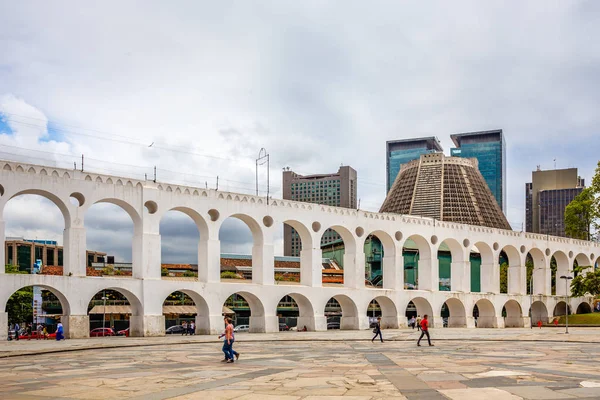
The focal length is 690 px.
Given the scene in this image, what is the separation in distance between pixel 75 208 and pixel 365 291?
21.3 m

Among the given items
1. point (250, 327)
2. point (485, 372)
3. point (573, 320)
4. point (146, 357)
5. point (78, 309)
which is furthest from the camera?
point (573, 320)

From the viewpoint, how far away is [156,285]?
38.6 meters

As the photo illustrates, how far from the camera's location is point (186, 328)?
4491 centimetres

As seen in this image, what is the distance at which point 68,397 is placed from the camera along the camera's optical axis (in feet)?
41.3

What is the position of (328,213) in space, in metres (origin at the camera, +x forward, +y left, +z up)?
(47.84, -1.96, -0.93)

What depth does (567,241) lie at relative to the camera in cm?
6762

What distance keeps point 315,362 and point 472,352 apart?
22.1 feet

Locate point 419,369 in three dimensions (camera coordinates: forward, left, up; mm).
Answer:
(17109, -2944, -4176)

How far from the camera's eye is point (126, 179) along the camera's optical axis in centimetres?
3831

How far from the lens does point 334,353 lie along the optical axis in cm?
2341

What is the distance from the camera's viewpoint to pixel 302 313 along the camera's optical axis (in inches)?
1831

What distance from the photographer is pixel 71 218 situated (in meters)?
36.1

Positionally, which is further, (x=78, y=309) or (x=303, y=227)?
(x=303, y=227)

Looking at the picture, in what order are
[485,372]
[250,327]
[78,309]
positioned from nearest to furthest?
[485,372], [78,309], [250,327]

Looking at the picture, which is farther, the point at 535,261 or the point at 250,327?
the point at 535,261

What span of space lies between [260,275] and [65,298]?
12.7 metres

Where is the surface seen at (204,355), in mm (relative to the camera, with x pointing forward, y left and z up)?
(22656, 3116, -5073)

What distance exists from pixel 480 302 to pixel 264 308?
23.4 metres

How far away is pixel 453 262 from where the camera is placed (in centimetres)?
5722

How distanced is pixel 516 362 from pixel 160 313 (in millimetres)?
23858

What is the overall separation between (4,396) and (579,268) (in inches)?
2458
